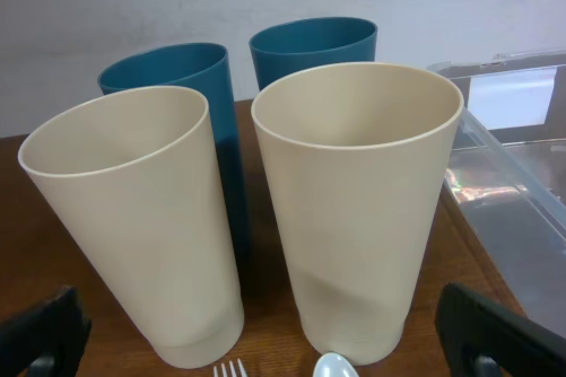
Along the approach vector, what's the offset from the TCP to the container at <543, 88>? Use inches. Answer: around 11.5 inches
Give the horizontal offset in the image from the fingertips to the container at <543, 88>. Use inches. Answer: 10.9 inches right
